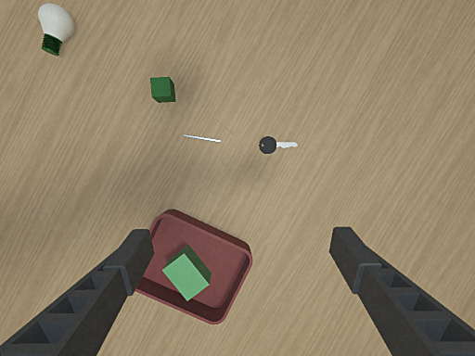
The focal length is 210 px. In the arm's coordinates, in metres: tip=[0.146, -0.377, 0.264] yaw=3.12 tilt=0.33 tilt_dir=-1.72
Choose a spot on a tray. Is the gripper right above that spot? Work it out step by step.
Tray: at (211, 253)
Where the gripper would land: (234, 195)
Error right in the picture ≈ -0.033 m
Error up in the picture ≈ -0.078 m
Picture right, in the arm's axes = (cos(yaw), sin(yaw)) = (cos(3.12), sin(3.12)) = (-1.000, 0.022)
Picture up, in the arm's axes = (-sin(yaw), cos(yaw)) = (-0.022, -1.000)
Move = error right × picture right + error up × picture up = -0.033 × (-1.000, 0.022) + (-0.078) × (-0.022, -1.000) = (0.035, 0.077) m
Goal = tip + move = (0.146, -0.377) + (0.035, 0.077) = (0.181, -0.300) m
Distance to move = √(0.035² + 0.077²) = 0.085 m
Lined up (within 0.02 m)? 0.085 ≥ 0.02, so no
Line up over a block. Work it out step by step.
Block: at (187, 273)
Where the gripper would land: (234, 195)
Error right in the picture ≈ -0.059 m
Error up in the picture ≈ -0.089 m
Picture right, in the arm's axes = (cos(yaw), sin(yaw)) = (cos(3.12), sin(3.12)) = (-1.000, 0.022)
Picture up, in the arm's axes = (-sin(yaw), cos(yaw)) = (-0.022, -1.000)
Move = error right × picture right + error up × picture up = -0.059 × (-1.000, 0.022) + (-0.089) × (-0.022, -1.000) = (0.061, 0.088) m
Goal = tip + move = (0.146, -0.377) + (0.061, 0.088) = (0.207, -0.289) m
Distance to move = √(0.061² + 0.088²) = 0.107 m
Lined up already (within 0.02 m)? 0.107 ≥ 0.02, so no
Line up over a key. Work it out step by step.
Key: at (273, 145)
Where the gripper would land: (234, 195)
Error right in the picture ≈ 0.052 m
Error up in the picture ≈ 0.067 m
Picture right, in the arm's axes = (cos(yaw), sin(yaw)) = (cos(3.12), sin(3.12)) = (-1.000, 0.022)
Picture up, in the arm's axes = (-sin(yaw), cos(yaw)) = (-0.022, -1.000)
Move = error right × picture right + error up × picture up = 0.052 × (-1.000, 0.022) + 0.067 × (-0.022, -1.000) = (-0.053, -0.066) m
Goal = tip + move = (0.146, -0.377) + (-0.053, -0.066) = (0.093, -0.443) m
Distance to move = √((-0.053)² + (-0.066)²) = 0.085 m
Lined up already (within 0.02 m)? 0.085 ≥ 0.02, so no
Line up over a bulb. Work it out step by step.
Bulb: at (55, 27)
Where the gripper would land: (234, 195)
Error right in the picture ≈ -0.203 m
Error up in the picture ≈ 0.201 m
Picture right, in the arm's axes = (cos(yaw), sin(yaw)) = (cos(3.12), sin(3.12)) = (-1.000, 0.022)
Picture up, in the arm's axes = (-sin(yaw), cos(yaw)) = (-0.022, -1.000)
Move = error right × picture right + error up × picture up = -0.203 × (-1.000, 0.022) + 0.201 × (-0.022, -1.000) = (0.199, -0.205) m
Goal = tip + move = (0.146, -0.377) + (0.199, -0.205) = (0.345, -0.582) m
Distance to move = √(0.199² + (-0.205)²) = 0.286 m
Lined up already (within 0.02 m)? 0.286 ≥ 0.02, so no
